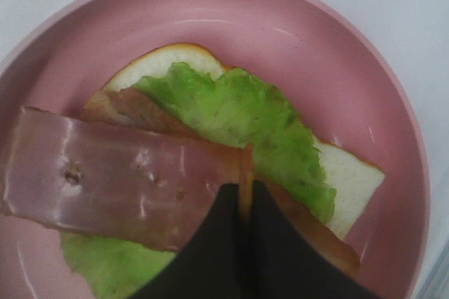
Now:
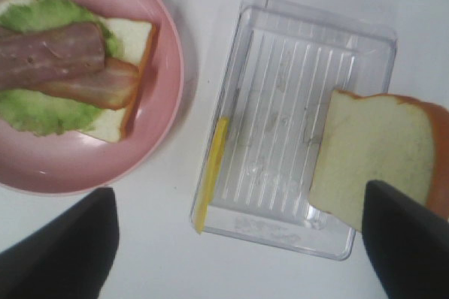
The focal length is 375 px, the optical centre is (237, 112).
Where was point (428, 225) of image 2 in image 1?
on the gripper
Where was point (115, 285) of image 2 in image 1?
out of view
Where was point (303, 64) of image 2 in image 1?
out of view
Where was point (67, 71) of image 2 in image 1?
hidden
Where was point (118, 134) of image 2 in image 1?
out of view
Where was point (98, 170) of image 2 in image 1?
out of view
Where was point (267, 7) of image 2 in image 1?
out of view
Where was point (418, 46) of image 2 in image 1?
out of view
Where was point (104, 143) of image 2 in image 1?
out of view
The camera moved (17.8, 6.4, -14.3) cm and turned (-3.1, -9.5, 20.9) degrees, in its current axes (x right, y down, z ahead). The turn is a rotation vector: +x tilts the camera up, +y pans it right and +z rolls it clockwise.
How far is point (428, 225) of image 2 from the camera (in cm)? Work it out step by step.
Same point in image 1: it moves with the camera, so can't triangulate
Estimated depth ≈ 8.9 cm
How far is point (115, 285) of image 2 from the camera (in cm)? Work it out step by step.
Same point in image 1: out of view, so can't triangulate
Estimated depth ≈ 33.1 cm
